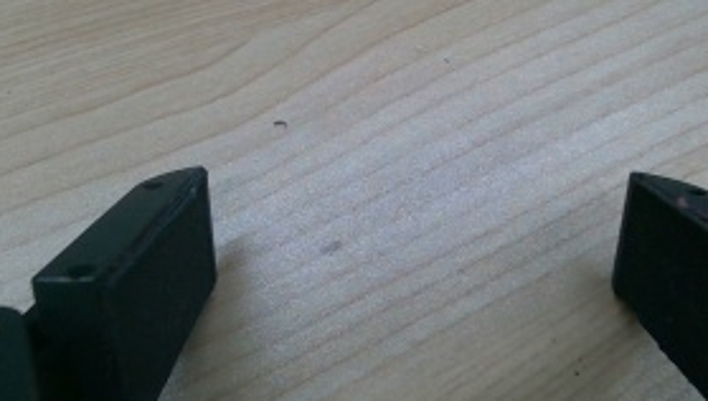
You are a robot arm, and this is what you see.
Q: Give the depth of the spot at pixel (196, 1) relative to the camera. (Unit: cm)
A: 13.8 cm
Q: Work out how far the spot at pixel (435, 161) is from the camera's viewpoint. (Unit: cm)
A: 12.0 cm
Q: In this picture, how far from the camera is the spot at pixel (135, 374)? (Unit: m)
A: 0.065 m
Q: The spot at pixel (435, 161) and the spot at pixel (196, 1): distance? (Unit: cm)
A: 7.4 cm
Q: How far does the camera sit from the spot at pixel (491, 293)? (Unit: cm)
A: 10.8 cm
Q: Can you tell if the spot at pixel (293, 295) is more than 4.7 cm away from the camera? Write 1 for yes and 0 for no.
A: 1
